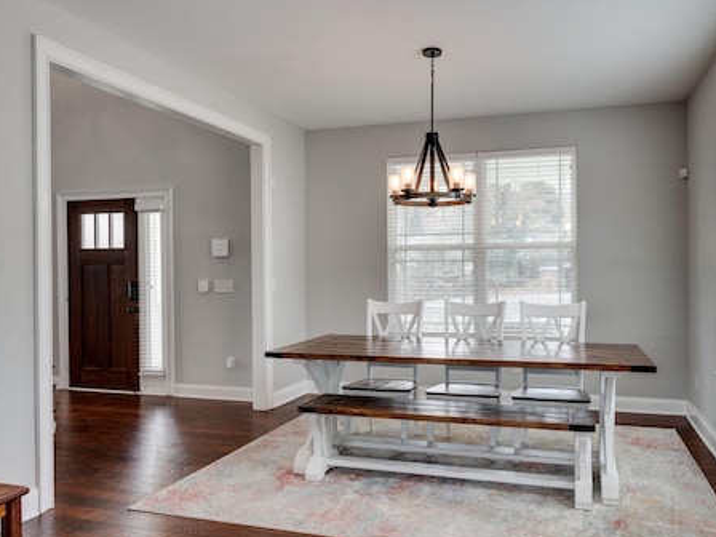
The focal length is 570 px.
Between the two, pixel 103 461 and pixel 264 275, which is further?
pixel 264 275

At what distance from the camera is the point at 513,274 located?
5.13m

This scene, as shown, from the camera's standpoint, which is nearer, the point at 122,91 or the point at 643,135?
the point at 122,91

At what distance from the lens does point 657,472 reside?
3.25m

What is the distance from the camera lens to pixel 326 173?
5.88m

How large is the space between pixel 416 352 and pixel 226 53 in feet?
7.66

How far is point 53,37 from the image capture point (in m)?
3.30

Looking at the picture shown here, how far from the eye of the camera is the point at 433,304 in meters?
5.38

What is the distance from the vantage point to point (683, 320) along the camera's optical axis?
4.63 meters

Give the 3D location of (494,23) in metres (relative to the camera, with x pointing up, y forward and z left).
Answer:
(1.43, 3.28, -0.80)

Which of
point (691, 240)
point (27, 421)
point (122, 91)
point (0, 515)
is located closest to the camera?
point (0, 515)

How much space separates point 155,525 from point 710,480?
3009 mm

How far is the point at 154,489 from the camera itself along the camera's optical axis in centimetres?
333

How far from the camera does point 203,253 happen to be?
579cm

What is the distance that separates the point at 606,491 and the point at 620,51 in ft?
9.05

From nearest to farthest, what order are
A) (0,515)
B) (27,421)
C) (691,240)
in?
(0,515), (27,421), (691,240)

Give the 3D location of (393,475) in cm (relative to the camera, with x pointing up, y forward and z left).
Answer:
(-123, 338, -22)

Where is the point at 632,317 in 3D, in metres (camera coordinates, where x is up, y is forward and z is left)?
(-0.43, 4.77, -2.39)

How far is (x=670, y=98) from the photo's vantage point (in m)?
4.57

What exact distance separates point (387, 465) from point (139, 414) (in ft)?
9.17

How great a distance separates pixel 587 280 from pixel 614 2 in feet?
8.37

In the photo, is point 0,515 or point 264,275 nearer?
point 0,515

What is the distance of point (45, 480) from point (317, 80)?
3.11m
